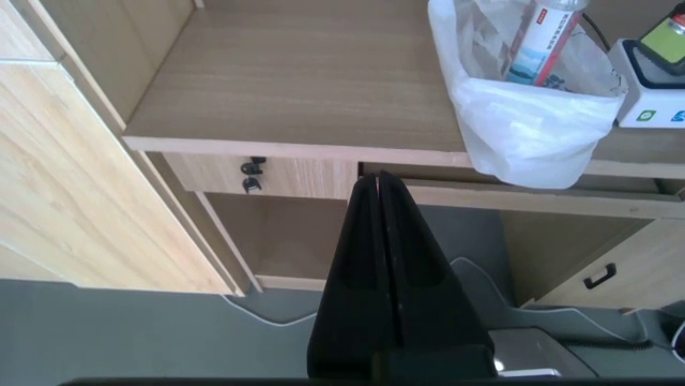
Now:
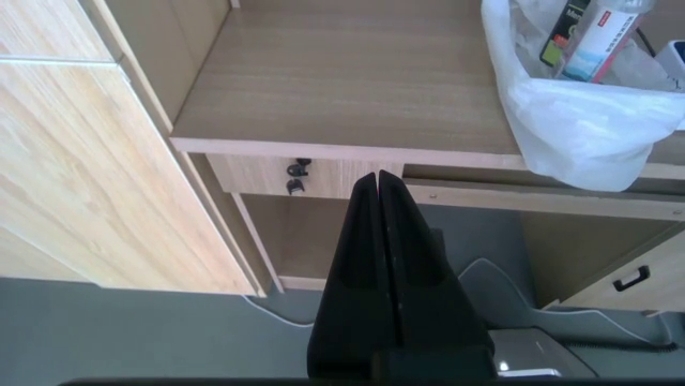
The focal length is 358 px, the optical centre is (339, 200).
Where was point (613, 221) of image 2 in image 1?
[582, 219]
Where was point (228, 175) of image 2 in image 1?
[187, 174]
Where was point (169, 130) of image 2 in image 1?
[122, 128]
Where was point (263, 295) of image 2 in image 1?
[242, 294]
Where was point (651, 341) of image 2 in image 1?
[627, 339]
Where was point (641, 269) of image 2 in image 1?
[608, 267]
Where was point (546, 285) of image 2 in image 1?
[522, 284]
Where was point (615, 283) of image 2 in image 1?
[586, 281]
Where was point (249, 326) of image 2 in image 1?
[227, 325]
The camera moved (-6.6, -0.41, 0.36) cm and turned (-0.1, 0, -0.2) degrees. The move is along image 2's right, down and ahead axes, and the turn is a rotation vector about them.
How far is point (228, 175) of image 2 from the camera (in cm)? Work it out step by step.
In image 1: (187, 174)
Lens distortion: small
Corrected for the turn = (187, 174) rotated by (0.1, 0, 0.2) degrees = (187, 173)
Shift in x = 187 - 228 = -41 px
Pixels from centre = 187 - 339 = -152 px
Depth = (focal length × move right - pixels from centre × move ahead) / shift = (358 × (-6.6) - (-152) × 0.36) / (-41) = (-2362.8 - (-54.72)) / (-41) = -2308.08 / (-41) = 56.3 cm
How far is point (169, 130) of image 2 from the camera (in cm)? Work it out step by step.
In image 1: (122, 128)
Lens distortion: small
Corrected for the turn = (122, 128) rotated by (0.1, 0, 0.2) degrees = (122, 127)
Shift in x = 122 - 169 = -47 px
Pixels from centre = 122 - 339 = -217 px
Depth = (focal length × move right - pixels from centre × move ahead) / shift = (358 × (-6.6) - (-217) × 0.36) / (-47) = (-2362.8 - (-78.12)) / (-47) = -2284.68 / (-47) = 48.6 cm
